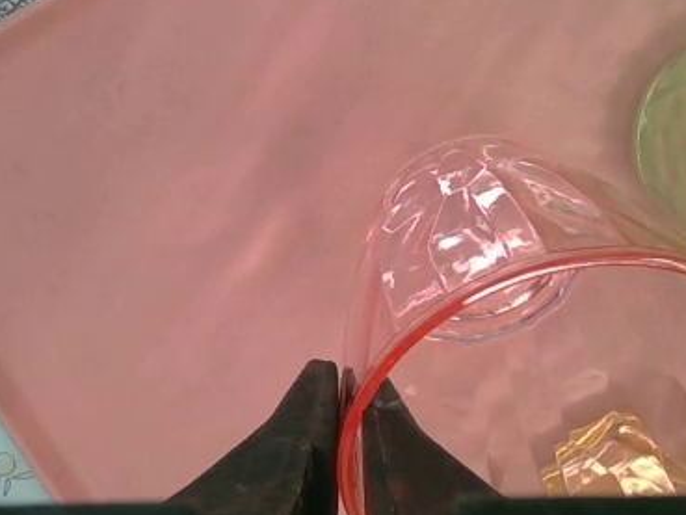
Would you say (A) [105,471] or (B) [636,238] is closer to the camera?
(B) [636,238]

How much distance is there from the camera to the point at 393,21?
220 mm

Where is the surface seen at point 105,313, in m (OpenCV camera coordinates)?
(-0.077, 0.018, 0.234)

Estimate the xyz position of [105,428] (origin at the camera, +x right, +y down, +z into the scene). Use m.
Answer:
(-0.079, 0.057, 0.240)

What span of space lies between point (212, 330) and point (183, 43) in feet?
0.292

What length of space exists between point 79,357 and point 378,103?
0.126m

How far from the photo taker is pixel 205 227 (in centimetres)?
23.0

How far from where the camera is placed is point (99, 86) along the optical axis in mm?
223

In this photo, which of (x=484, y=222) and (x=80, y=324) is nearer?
(x=484, y=222)

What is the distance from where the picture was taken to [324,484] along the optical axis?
8.9 cm

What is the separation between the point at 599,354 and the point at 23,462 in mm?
195

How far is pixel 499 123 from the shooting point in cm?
22.6

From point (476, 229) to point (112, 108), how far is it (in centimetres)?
11.6

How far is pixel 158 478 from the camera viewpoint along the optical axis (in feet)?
0.799

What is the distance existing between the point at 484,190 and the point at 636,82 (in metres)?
0.061

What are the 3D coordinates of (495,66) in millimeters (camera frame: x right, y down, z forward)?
(46, -58, 223)

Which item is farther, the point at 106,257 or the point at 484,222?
the point at 106,257

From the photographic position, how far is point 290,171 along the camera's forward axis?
0.227m

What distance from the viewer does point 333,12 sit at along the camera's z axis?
0.220m

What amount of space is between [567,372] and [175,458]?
13.2 centimetres

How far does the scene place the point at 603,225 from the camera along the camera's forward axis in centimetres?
21.2
